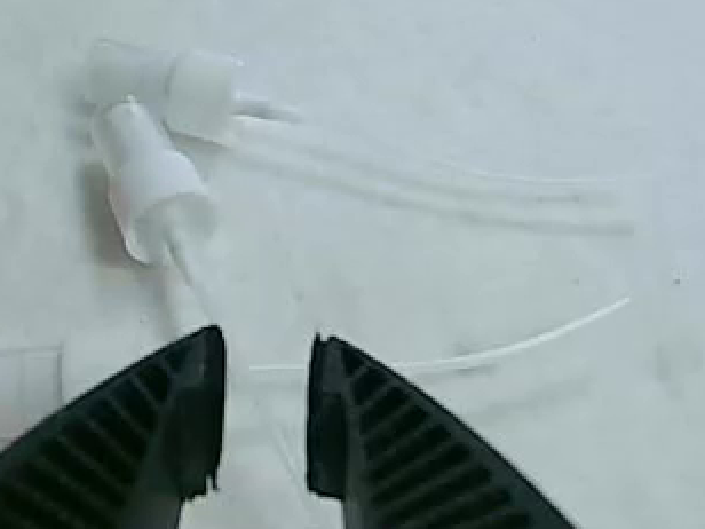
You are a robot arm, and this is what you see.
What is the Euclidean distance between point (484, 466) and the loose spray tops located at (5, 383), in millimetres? I get 141 millimetres.
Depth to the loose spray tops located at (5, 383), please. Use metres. It's 0.221 metres away.
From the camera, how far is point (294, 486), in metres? Depth: 0.216 metres.
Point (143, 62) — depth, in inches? That's 10.5 inches.
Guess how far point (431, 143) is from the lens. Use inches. Its depth is about 11.0 inches.
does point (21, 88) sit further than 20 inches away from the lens no
